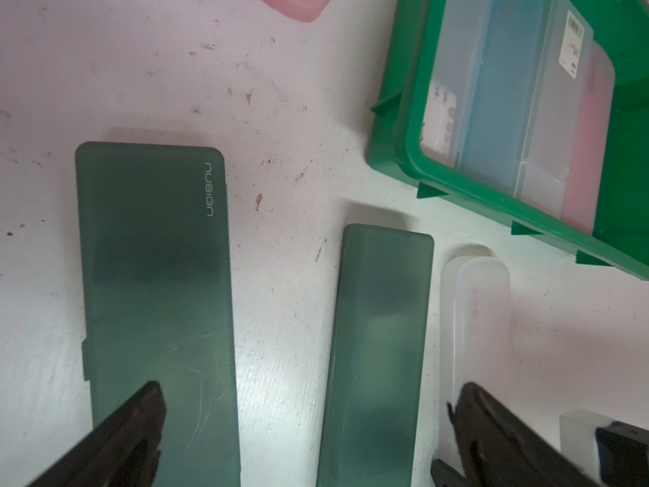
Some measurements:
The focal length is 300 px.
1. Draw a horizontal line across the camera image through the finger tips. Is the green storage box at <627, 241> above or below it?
above
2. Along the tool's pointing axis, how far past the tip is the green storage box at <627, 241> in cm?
~23.4 cm
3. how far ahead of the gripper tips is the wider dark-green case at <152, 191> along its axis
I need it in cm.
~8.2 cm
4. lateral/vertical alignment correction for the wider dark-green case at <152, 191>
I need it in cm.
7.8 cm left / 3.5 cm up
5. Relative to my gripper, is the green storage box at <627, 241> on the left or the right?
right
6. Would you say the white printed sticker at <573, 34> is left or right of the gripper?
right
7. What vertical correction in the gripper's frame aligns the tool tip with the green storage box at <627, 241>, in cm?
7.8 cm down
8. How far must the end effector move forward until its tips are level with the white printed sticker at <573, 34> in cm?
~28.7 cm
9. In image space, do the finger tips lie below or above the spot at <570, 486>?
above
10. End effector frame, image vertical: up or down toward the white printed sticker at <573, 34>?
up
